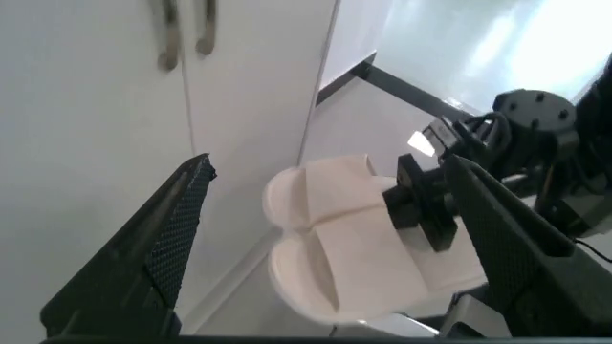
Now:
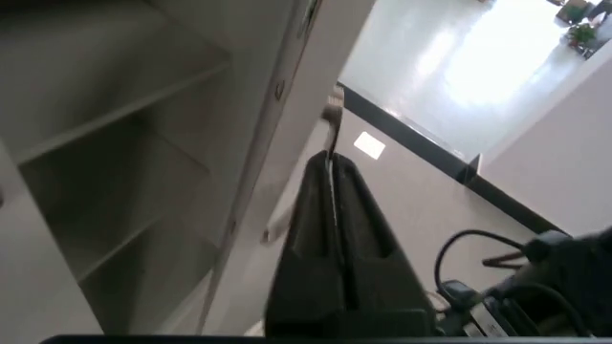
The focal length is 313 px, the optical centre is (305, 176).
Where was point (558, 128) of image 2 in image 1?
out of view
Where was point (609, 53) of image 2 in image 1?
out of view
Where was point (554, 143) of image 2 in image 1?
out of view
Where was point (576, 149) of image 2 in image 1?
out of view
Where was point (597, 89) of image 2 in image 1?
out of view
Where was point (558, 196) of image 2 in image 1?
out of view
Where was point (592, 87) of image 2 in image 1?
out of view
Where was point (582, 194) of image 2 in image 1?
out of view
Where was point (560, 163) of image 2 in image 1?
out of view
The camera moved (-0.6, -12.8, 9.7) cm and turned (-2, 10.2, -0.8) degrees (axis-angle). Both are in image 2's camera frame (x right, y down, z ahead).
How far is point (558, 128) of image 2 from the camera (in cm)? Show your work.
Match in image 1: out of view, so can't triangulate
Depth ≈ 95.6 cm
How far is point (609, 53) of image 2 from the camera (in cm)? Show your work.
Match in image 1: out of view, so can't triangulate
Depth ≈ 84.8 cm
